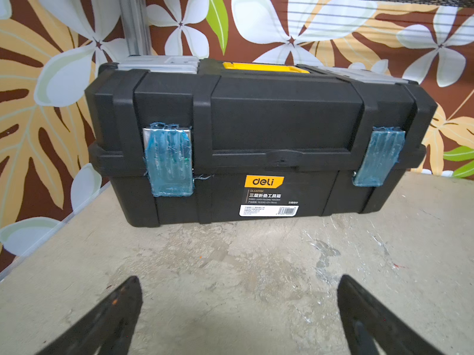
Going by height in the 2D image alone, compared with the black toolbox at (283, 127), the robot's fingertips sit lower.
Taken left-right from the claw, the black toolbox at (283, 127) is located 4.6 cm to the right.
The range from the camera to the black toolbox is 21.8 cm.
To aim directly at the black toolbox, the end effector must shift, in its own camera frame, up.
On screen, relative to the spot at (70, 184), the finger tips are lower.
